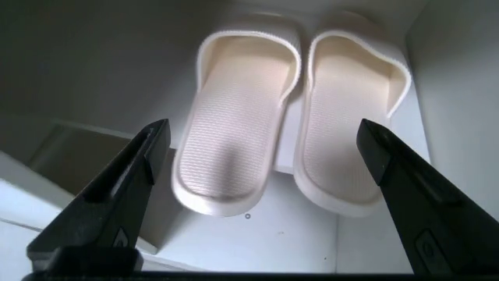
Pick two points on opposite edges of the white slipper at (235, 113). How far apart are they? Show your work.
Actual size ≈ 7.4 cm
Endpoints: (193, 104), (280, 123)
Size in pixels = √((280 - 193)² + (123 - 104)²) = 89 px
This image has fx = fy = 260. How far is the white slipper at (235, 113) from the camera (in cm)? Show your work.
Depth = focal length × actual size / size in pixels = 260 × 7.4 / 89 = 21.6 cm
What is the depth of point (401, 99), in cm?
21.2
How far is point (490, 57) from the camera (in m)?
0.164
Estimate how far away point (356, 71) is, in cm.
22.9
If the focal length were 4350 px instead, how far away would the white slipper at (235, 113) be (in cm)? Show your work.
Depth = focal length × actual size / size in pixels = 4350 × 7.4 / 89 = 361.7 cm
